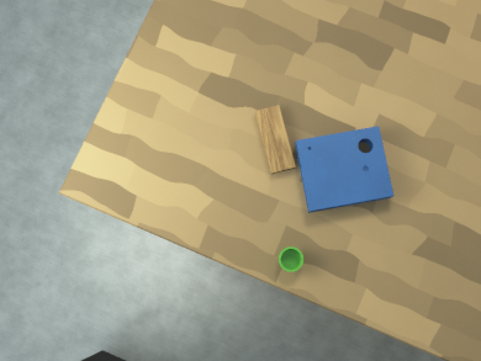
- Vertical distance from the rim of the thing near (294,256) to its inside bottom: 1.6 cm
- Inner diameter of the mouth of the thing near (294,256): 2.7 cm
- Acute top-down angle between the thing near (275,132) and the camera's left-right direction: 76 deg
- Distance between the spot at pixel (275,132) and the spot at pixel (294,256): 16.8 cm
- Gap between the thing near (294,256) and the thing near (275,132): 10.1 cm
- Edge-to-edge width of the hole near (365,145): 2.0 cm
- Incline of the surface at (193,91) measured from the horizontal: 0 deg
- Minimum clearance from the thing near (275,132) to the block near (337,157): 0.6 cm
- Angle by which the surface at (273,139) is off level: 0 deg
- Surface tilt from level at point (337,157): 0 deg
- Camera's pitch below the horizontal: 82 deg
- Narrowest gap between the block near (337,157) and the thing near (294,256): 5.0 cm
